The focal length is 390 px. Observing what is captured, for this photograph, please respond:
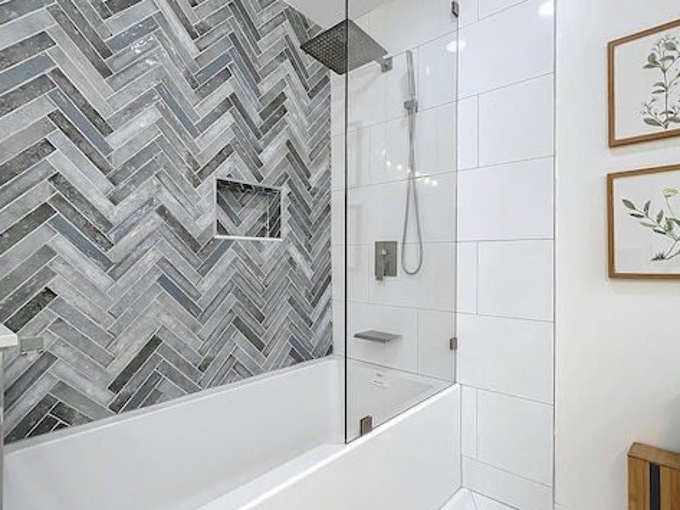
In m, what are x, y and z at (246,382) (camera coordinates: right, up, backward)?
(-0.49, -0.67, -2.00)

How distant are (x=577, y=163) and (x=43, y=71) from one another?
213cm

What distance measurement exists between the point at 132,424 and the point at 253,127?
1.54 m

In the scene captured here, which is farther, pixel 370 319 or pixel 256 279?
pixel 256 279

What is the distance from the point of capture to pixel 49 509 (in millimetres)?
1270

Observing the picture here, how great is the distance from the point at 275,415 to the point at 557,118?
1987 millimetres

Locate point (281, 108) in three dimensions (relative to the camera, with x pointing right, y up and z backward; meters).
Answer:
(-0.35, 0.84, -2.28)

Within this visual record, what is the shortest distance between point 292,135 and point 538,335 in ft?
5.55

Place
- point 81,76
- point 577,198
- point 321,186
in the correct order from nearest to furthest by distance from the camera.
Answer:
point 81,76 → point 577,198 → point 321,186

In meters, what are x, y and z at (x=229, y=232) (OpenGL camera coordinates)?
(-0.58, 0.12, -2.01)

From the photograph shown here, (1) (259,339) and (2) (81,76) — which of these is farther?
(1) (259,339)

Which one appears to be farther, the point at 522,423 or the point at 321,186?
the point at 321,186

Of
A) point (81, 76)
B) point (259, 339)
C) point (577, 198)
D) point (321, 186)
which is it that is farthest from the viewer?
point (321, 186)

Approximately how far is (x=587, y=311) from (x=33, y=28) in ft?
7.87

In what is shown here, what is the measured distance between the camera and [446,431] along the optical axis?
1.92m

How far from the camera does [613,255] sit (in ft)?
5.34

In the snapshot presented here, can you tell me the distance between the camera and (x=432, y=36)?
1.99 metres

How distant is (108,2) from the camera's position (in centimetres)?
155

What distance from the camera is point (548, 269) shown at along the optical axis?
1.82 m

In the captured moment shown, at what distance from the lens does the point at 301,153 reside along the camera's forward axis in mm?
2404

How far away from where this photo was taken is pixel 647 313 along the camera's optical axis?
5.12ft

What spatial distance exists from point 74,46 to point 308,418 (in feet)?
6.73

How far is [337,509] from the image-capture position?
126cm
